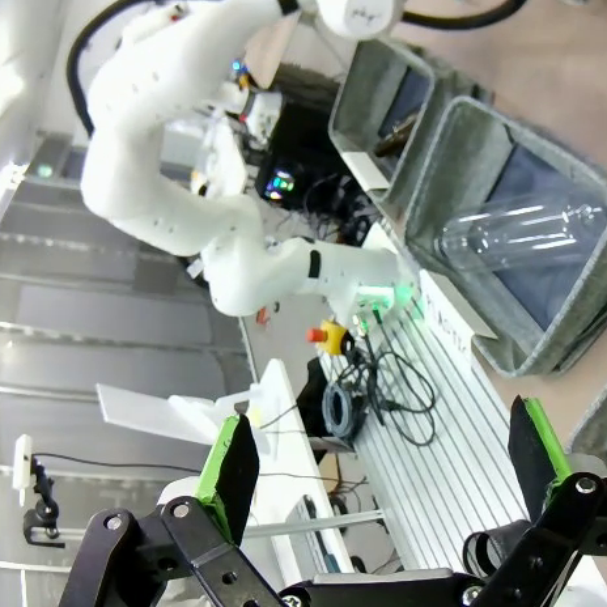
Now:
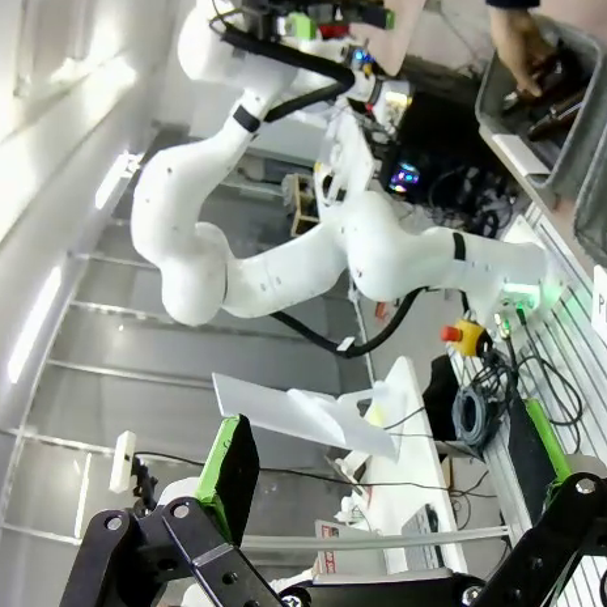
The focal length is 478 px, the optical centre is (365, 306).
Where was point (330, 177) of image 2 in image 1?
[205, 186]
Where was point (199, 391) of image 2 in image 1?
[86, 405]
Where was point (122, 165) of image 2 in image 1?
[7, 176]
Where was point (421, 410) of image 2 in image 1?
[294, 407]
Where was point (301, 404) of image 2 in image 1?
[180, 409]
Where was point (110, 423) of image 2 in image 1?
[6, 441]
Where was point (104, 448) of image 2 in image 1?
[2, 466]
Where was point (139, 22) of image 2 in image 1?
[29, 29]
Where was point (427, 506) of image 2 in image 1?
[304, 497]
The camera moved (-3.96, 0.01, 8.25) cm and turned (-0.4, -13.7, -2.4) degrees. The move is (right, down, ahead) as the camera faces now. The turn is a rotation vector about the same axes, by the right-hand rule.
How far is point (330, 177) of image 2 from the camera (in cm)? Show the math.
In image 1: (205, 186)
Lens distortion: too large to triangulate
Depth ≈ 237.8 cm
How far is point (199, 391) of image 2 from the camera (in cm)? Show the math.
In image 1: (86, 405)
Lens distortion: too large to triangulate
Depth ≈ 362.4 cm
